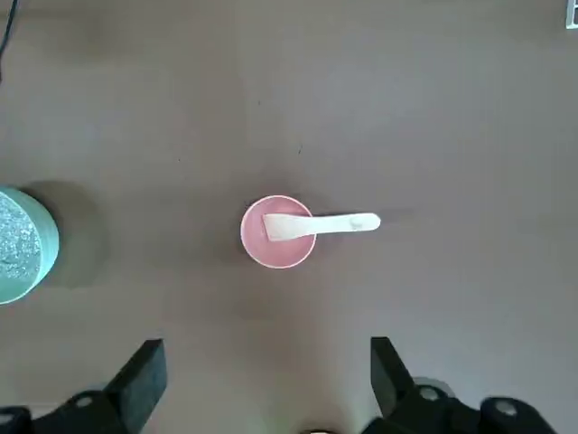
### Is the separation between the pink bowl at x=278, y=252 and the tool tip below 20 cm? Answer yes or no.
No.

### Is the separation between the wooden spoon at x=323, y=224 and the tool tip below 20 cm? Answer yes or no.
No.

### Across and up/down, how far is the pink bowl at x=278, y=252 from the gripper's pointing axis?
Left: 1.2 cm, down: 5.3 cm.

